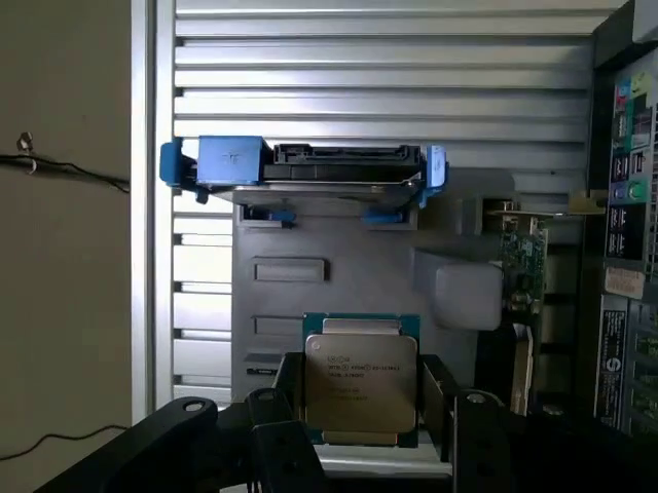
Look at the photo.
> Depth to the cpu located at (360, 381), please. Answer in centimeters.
13.7 centimeters, roughly.
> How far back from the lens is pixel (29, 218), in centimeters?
Pixel (29, 218) sits about 119.9 centimeters away.
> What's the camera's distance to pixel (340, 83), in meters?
Estimated at 0.312 meters.
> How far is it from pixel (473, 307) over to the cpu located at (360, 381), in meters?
They're about 0.065 meters apart.
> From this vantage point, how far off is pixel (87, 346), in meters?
Roughly 1.199 meters.
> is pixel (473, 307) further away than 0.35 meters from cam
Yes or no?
No.
